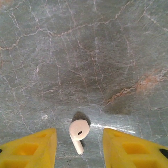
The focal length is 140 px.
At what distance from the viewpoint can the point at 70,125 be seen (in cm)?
11.6

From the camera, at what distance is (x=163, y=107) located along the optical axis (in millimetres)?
100

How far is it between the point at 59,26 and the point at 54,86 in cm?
4.4

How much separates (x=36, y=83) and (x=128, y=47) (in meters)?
0.07

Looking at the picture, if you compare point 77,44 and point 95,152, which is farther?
point 95,152

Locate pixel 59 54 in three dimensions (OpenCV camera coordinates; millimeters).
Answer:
(-18, -22, 99)

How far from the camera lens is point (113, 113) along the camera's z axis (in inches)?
4.23

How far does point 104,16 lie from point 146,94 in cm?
6.1

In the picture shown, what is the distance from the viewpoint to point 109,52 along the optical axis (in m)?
0.09

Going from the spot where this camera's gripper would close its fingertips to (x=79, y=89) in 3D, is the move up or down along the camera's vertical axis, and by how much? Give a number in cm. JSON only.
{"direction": "up", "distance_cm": 3.0}

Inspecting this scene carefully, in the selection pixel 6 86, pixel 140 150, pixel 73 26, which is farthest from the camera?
pixel 6 86

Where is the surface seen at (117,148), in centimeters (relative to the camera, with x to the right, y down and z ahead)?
(1.6, 3.0, 6.5)

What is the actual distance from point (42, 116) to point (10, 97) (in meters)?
0.03

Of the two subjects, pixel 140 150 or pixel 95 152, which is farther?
pixel 95 152

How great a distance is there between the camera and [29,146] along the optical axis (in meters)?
0.07

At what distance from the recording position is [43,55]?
0.10 m

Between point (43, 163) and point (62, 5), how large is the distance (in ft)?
0.30

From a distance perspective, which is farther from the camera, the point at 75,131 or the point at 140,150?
the point at 75,131

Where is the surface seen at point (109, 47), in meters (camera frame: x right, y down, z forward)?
(0.017, -0.025, 0.093)

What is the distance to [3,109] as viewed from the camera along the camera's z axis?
0.12 meters

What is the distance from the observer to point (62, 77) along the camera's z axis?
10.4 centimetres

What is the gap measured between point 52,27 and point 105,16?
0.119 ft

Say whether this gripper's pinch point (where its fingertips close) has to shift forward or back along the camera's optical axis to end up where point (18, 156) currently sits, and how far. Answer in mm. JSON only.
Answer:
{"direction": "back", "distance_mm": 36}

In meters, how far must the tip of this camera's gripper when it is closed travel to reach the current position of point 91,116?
0.02

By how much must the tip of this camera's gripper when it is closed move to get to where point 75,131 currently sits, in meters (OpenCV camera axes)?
(-0.004, 0.002, 0.011)

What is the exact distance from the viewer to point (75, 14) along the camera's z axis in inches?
3.50

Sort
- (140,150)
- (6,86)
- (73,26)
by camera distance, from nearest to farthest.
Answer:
1. (140,150)
2. (73,26)
3. (6,86)
